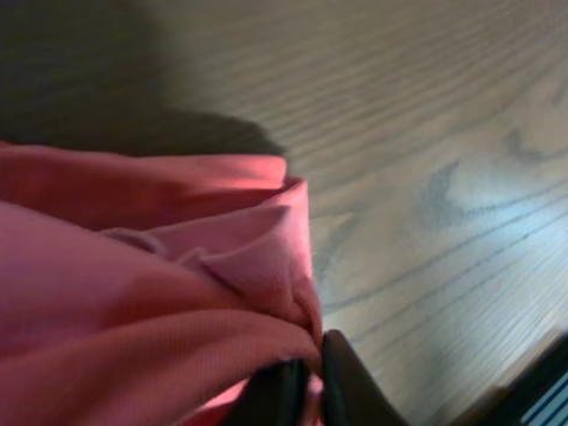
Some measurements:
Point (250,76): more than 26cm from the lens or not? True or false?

false

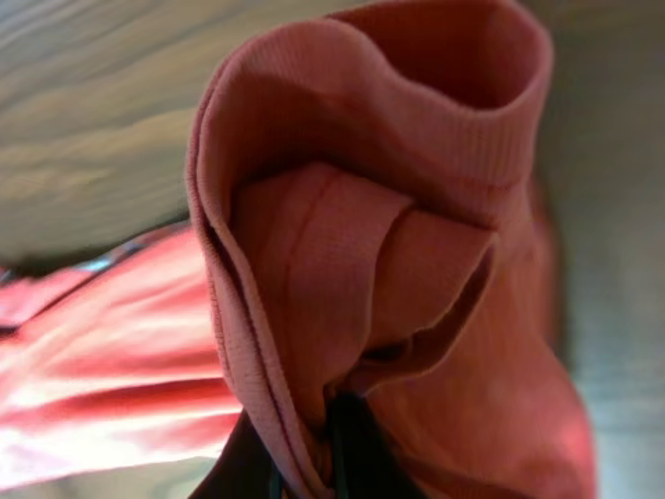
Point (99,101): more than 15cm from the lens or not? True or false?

true

